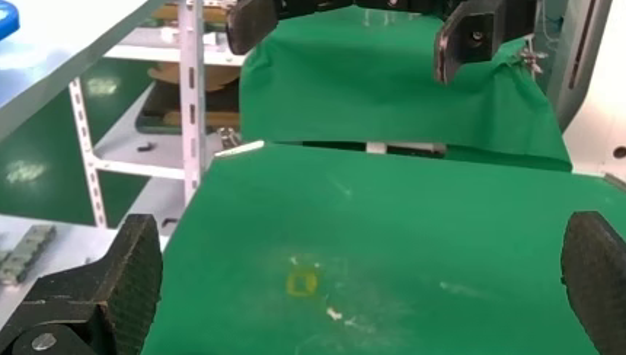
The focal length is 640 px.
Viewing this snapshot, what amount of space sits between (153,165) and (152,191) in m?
0.36

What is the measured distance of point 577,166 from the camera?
2.00m

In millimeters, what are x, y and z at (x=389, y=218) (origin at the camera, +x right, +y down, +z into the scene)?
(94, 52, 782)

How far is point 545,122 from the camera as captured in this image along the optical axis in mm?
1318

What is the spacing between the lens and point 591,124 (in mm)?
1907

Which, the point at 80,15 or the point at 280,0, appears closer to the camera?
the point at 280,0

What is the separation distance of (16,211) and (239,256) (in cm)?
171.1

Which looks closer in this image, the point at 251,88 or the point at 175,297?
the point at 175,297

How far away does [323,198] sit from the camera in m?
0.81

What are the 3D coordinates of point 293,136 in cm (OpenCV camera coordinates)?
(-4.5, -9.6, 147.8)

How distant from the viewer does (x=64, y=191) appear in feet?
7.42

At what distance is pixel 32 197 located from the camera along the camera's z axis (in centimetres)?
222.7

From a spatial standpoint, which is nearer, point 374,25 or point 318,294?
point 318,294

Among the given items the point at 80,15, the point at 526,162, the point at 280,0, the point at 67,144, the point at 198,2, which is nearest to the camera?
the point at 280,0

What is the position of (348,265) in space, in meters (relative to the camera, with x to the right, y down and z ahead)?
(0.040, 0.098, 0.704)

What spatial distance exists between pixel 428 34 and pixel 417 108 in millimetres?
164

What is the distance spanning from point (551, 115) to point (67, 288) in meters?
1.33

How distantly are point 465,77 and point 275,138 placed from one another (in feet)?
1.47

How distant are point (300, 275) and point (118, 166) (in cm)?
115.1

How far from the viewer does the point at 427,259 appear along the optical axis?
72.0cm

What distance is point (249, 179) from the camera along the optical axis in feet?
2.77

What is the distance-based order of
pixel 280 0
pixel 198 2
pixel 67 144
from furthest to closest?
pixel 67 144, pixel 198 2, pixel 280 0

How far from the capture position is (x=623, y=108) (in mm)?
1850
